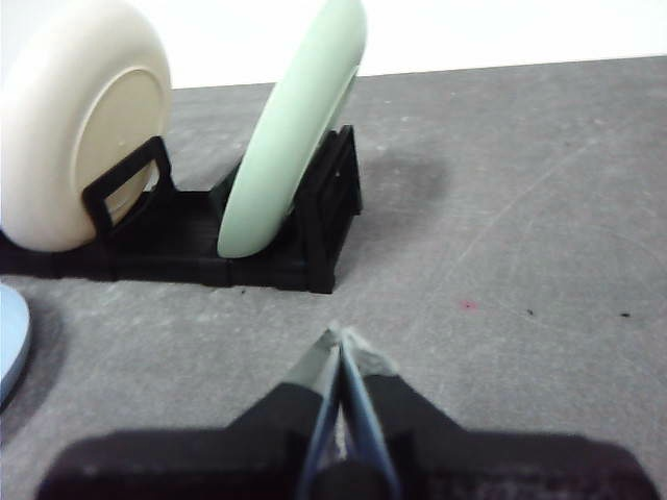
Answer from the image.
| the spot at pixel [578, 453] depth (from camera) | 5.5 centimetres |
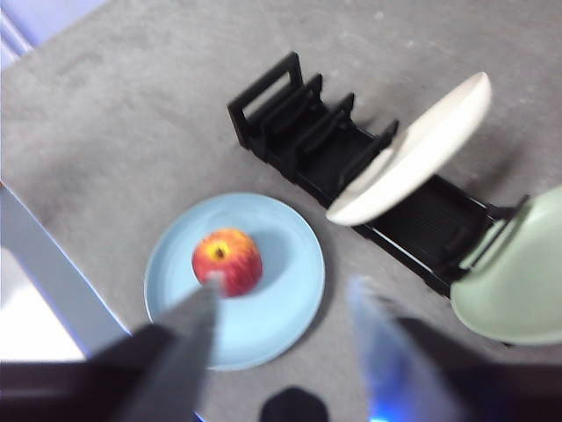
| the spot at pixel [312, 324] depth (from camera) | 42.9 centimetres |
